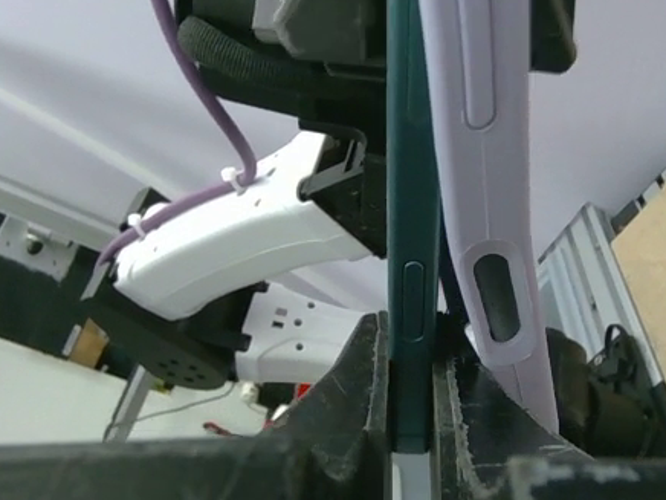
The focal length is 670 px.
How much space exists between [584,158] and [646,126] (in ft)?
0.239

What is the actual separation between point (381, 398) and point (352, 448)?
0.021 meters

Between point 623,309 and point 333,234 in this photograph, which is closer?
point 333,234

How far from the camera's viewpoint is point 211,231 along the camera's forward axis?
36.5 cm

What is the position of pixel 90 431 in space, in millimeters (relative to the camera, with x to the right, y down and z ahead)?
(-962, 732, 2814)

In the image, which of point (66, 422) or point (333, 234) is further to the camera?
point (66, 422)

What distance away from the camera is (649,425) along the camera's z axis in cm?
50.3

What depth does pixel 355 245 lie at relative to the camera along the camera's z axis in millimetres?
326

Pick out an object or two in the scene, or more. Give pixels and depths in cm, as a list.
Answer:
- lavender case (478, 37): 7.5 cm

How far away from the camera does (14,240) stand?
115.8 centimetres

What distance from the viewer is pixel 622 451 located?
0.493 metres

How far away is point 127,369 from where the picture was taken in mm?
3101

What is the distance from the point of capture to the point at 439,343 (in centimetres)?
11.6

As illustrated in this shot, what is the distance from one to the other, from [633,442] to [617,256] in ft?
0.748

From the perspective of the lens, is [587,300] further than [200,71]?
Yes

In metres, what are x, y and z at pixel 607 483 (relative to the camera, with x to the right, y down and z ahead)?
(0.014, 0.012, 0.032)

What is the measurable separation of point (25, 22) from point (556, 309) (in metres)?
0.678

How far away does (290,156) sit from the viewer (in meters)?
0.340
